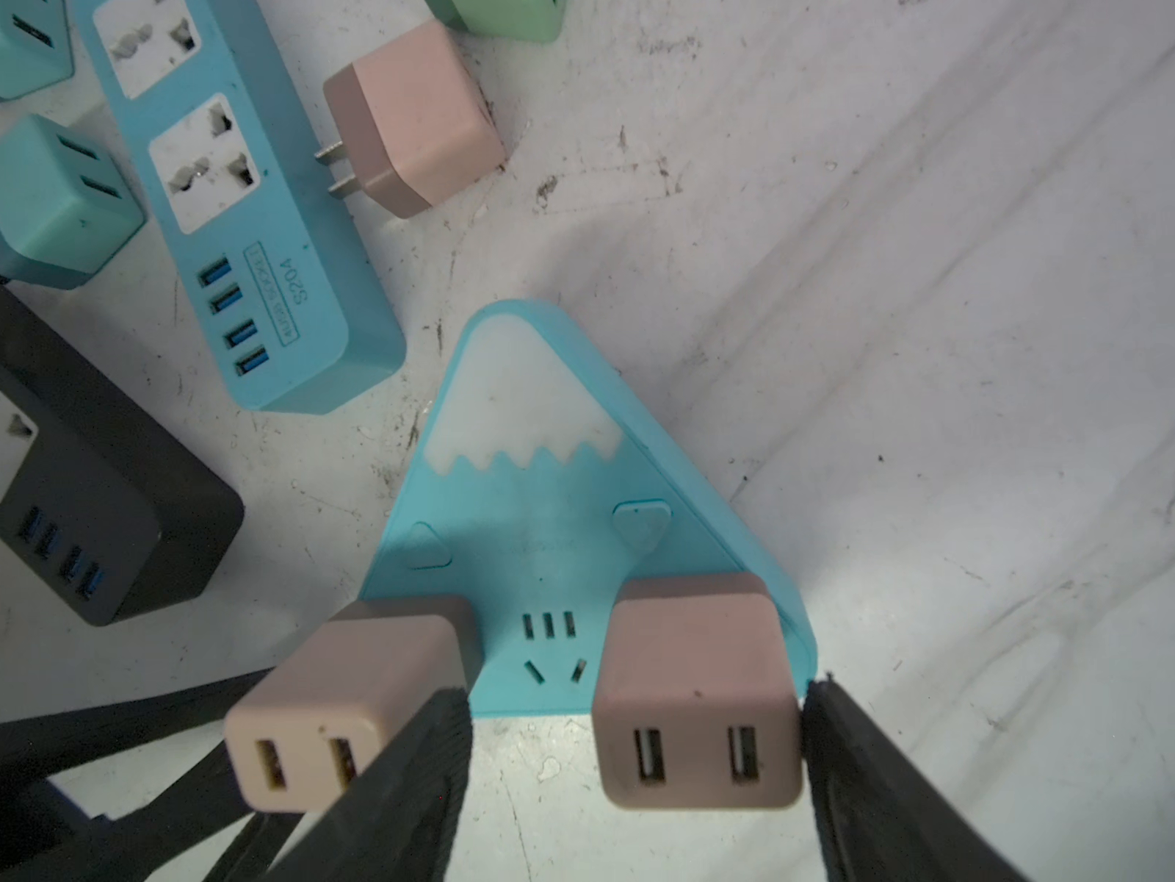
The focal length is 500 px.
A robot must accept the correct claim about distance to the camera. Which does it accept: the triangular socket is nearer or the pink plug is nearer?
the pink plug is nearer
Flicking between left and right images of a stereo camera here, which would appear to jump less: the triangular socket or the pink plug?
the triangular socket
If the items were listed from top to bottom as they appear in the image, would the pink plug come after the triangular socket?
yes
